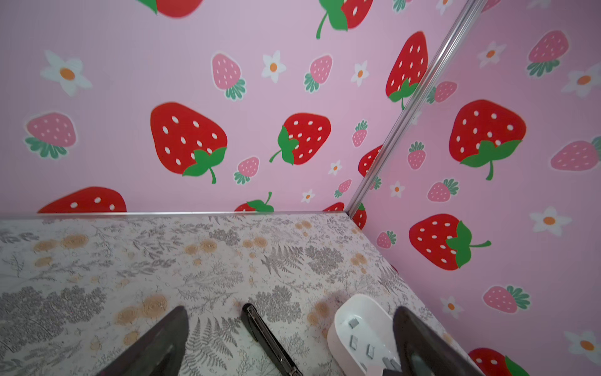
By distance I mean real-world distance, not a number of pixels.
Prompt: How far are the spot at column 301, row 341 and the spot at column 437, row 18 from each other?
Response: About 913 mm, straight-line.

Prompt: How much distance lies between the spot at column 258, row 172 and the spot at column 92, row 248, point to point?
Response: It's about 425 mm.

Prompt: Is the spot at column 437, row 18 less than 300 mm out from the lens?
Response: No

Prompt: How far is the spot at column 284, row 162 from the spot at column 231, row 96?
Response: Around 251 mm.

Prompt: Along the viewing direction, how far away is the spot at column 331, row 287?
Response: The spot at column 331, row 287 sits about 592 mm away.

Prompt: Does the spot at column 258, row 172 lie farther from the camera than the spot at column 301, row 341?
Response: Yes

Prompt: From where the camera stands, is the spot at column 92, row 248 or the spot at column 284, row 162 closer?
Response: That would be the spot at column 92, row 248.

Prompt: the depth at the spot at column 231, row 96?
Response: Looks like 514 mm.

